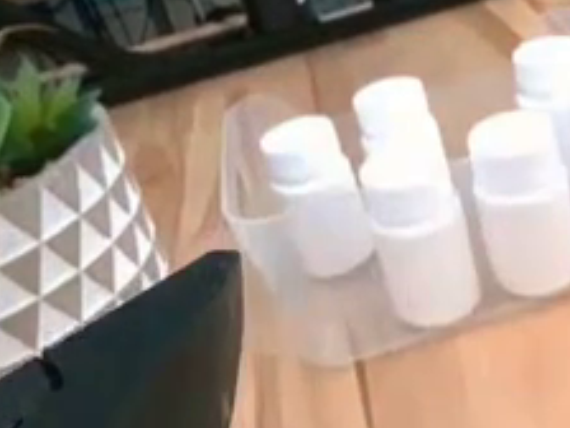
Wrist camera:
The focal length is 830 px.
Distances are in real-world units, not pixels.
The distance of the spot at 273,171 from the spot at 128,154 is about 0.347 m.
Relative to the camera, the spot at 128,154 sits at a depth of 0.654 m.
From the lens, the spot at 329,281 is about 0.326 m away.
